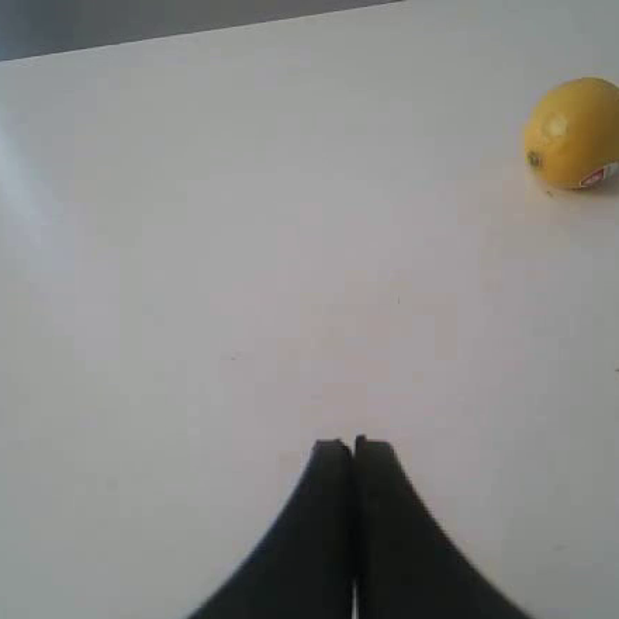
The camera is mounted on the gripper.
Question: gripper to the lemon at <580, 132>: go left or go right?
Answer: Right.

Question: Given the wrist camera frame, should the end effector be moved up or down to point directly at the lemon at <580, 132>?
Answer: Up.

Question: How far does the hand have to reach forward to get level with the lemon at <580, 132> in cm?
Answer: 26.9 centimeters.

